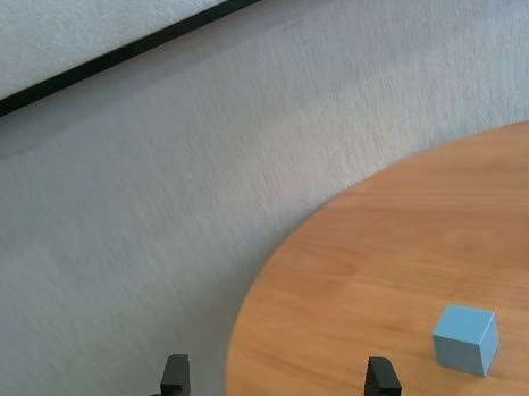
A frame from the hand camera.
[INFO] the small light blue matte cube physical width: 4.4 centimetres
